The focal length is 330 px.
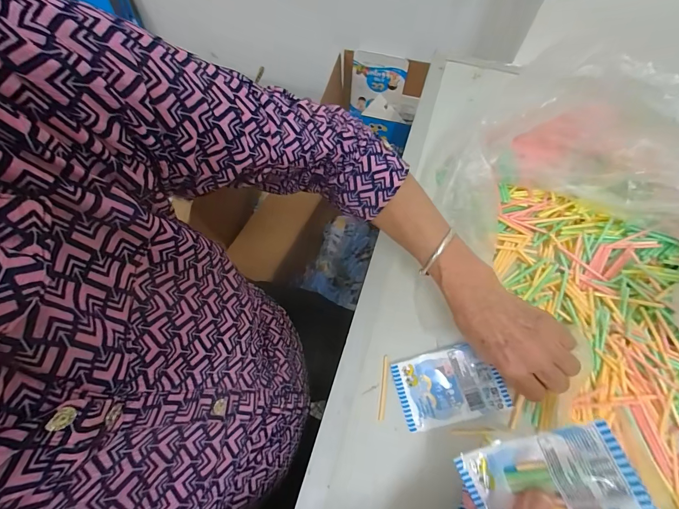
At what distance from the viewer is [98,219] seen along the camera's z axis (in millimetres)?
173

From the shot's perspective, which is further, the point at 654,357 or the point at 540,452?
the point at 654,357

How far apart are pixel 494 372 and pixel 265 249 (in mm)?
673

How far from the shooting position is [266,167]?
27.2 cm

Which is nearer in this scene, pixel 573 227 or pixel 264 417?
pixel 264 417

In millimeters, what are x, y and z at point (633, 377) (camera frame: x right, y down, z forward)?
(302, 127, 352)

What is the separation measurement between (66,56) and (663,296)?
1.769 ft

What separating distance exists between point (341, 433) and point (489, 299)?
193 millimetres

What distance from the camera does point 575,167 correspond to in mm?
398

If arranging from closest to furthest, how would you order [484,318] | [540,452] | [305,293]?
[540,452]
[484,318]
[305,293]

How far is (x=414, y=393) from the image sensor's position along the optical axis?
0.349m

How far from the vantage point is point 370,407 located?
0.345 meters

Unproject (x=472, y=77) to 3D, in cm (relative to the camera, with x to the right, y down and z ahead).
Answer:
(23.0, -30.9, 58.8)

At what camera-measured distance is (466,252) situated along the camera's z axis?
32.1 centimetres

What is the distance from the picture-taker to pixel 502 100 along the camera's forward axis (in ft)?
1.782

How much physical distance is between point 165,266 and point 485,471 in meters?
0.270

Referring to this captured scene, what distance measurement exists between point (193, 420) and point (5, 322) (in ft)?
0.573

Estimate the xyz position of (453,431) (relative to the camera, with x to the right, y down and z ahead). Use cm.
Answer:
(11.2, 17.5, 33.3)

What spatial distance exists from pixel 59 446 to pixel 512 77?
0.706m

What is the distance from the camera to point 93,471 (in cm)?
19.0

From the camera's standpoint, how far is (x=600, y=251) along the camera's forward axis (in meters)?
0.406

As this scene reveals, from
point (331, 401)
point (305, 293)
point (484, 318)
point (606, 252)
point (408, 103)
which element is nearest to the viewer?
point (484, 318)
